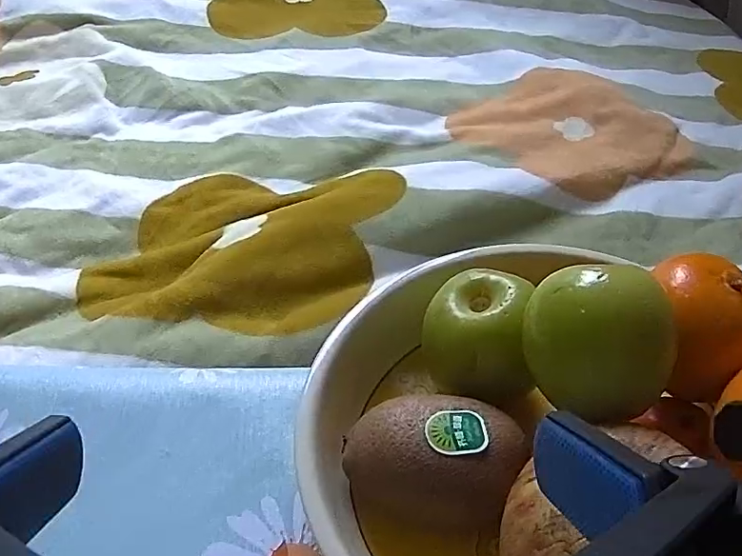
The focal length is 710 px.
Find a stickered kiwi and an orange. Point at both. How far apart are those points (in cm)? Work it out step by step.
Stickered kiwi: pixel (433, 458), depth: about 22.4 cm
Orange: pixel (714, 325), depth: about 22.6 cm
Offset in the image plane: about 11.4 cm
Depth offset = 22.6 - 22.4 = 0.2 cm
Total distance = sqrt(offset in the image plane^2 + depth offset^2) = sqrt(11.4^2 + 0.2^2) = 11.4 cm
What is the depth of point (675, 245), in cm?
62.4
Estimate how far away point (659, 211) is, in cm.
65.9
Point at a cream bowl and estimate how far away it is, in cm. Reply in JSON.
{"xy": [311, 444], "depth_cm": 23.6}
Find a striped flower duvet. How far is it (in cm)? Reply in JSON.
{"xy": [224, 134], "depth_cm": 78.8}
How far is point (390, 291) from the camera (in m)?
0.29
